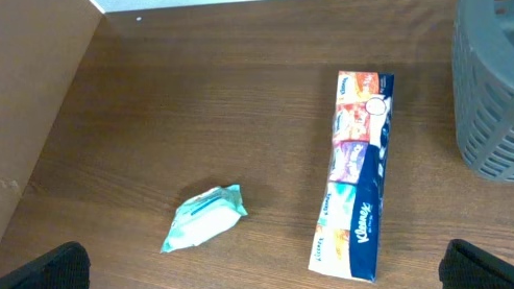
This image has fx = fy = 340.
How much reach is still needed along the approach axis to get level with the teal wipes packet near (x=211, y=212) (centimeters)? Still 29.2 cm.
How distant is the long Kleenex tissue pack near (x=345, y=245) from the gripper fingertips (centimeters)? 30.8 cm away.
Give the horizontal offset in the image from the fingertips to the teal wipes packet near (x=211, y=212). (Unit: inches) For the teal wipes packet near (x=211, y=212): 3.5 in left.
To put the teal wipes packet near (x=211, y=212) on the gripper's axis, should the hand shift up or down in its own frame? For pointing at the teal wipes packet near (x=211, y=212), the required vertical shift in gripper coordinates is down.
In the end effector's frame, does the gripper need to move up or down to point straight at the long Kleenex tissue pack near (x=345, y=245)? For pointing at the long Kleenex tissue pack near (x=345, y=245), the required vertical shift in the gripper's frame is down.
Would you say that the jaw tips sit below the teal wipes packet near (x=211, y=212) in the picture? Yes.
